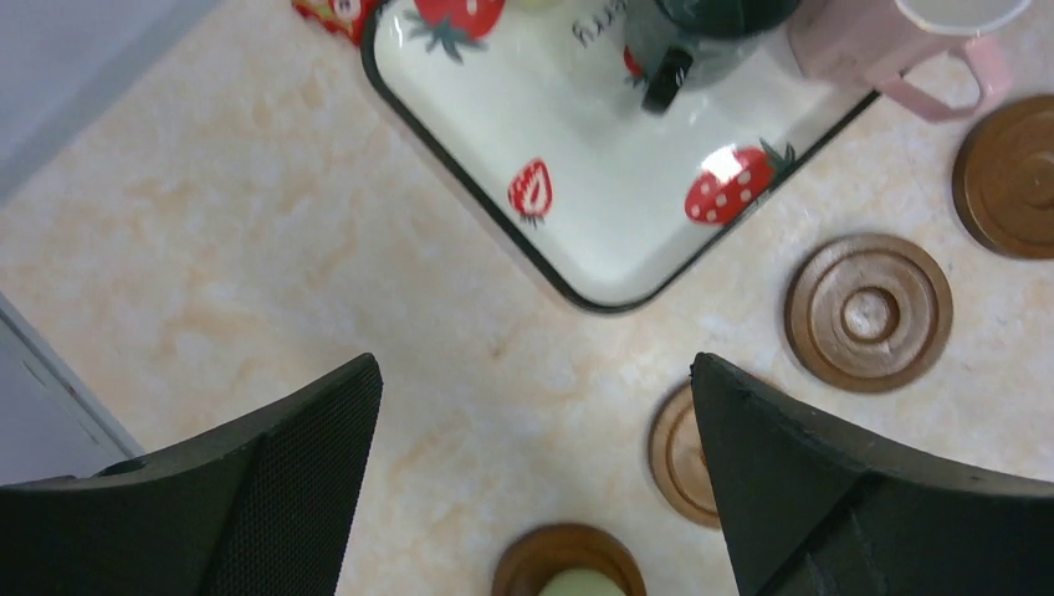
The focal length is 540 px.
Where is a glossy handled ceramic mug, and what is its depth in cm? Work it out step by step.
Position in the image: (861, 40)
Edges: (797, 60), (1004, 60)
Size in the image = 1004 - 797 = 207 px
Real size: about 11.0 cm
Distance = focal length * real size / size in the image = 540 * 11.0 / 207 = 28.7 cm
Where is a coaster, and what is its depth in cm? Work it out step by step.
Position in the image: (869, 297)
Edges: (784, 313), (952, 313)
Size in the image = 952 - 784 = 168 px
Real size: about 11.3 cm
Distance = focal length * real size / size in the image = 540 * 11.3 / 168 = 36.3 cm
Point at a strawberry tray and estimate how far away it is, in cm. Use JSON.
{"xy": [613, 185], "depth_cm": 36.6}
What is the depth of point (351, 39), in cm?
35.7
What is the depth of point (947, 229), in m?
0.366
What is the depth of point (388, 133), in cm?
37.0
